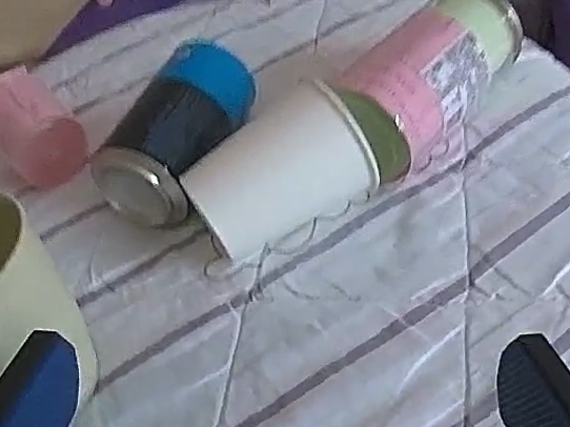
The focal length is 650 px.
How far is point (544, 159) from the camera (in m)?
0.357
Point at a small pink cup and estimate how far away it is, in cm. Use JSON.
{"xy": [24, 120], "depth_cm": 41.9}
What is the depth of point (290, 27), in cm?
53.9
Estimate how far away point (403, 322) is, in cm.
29.6
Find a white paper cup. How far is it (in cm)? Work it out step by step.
Location: (299, 158)
Edge pixels: (198, 214), (357, 124)
Apparent span = sqrt((357 - 198)**2 + (214 - 124)**2) = 183 px
Actual span ~ 9.2 cm
Distance = focal length * actual span / apparent span = 650 * 9.2 / 183 = 32.7 cm
